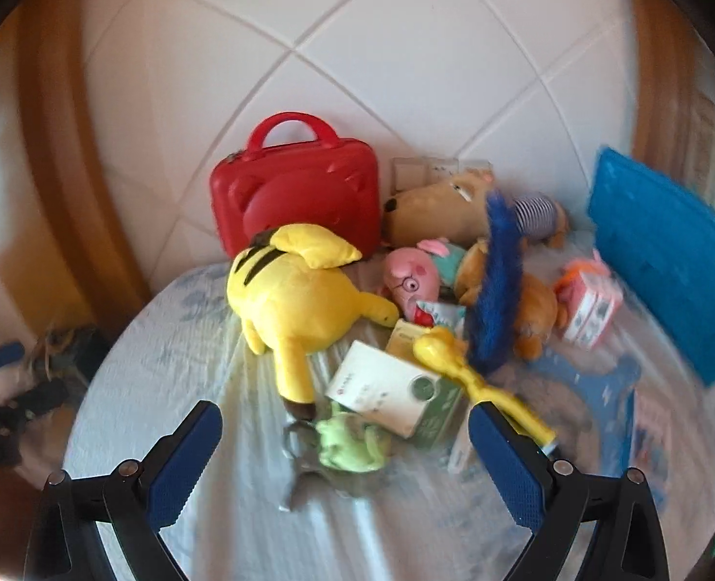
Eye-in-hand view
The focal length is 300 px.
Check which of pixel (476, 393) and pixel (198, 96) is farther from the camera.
Pixel (198, 96).

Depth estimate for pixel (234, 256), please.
0.494 m.

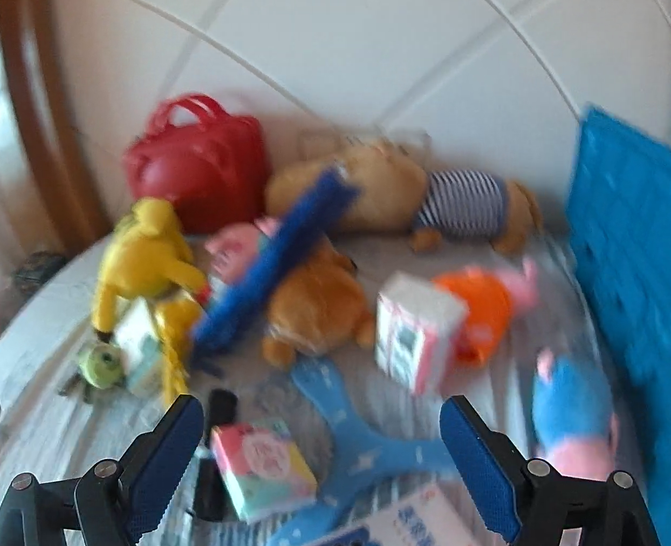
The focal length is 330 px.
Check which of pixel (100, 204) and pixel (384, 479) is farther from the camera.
Pixel (100, 204).

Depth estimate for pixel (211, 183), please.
0.559 m.

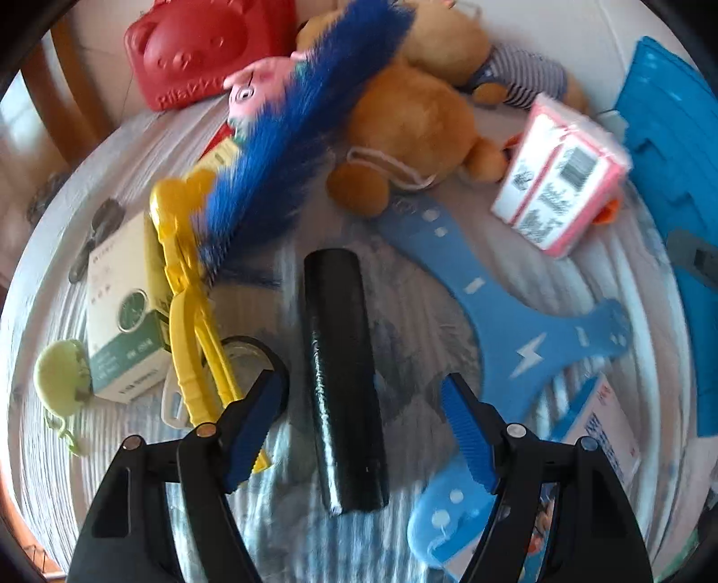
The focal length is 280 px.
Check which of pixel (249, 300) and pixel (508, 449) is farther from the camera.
Pixel (249, 300).

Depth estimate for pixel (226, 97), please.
0.325 m.

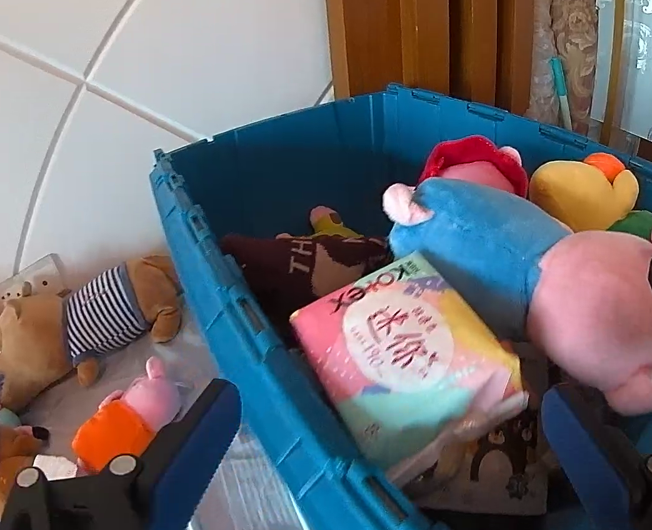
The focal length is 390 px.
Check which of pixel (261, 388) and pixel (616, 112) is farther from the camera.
Pixel (616, 112).

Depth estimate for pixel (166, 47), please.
0.528 m.

